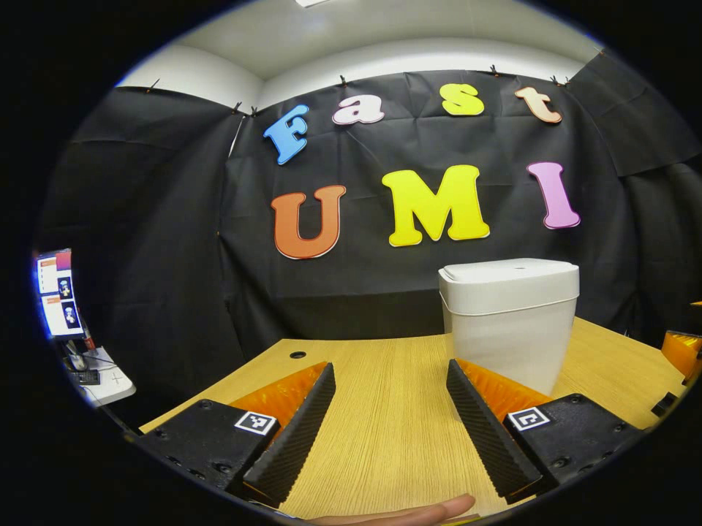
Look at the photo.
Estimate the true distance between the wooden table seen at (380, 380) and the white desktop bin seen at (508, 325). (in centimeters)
Around 33.7 cm, point to point.
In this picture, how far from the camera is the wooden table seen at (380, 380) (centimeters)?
The depth is 45.0 cm.
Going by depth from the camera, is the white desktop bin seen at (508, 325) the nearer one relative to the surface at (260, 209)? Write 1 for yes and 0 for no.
1
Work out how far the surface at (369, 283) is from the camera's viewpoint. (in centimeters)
That's 73.9 cm.
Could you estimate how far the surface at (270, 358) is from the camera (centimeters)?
Looks like 61.3 cm.
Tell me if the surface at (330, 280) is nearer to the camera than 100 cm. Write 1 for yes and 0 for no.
1
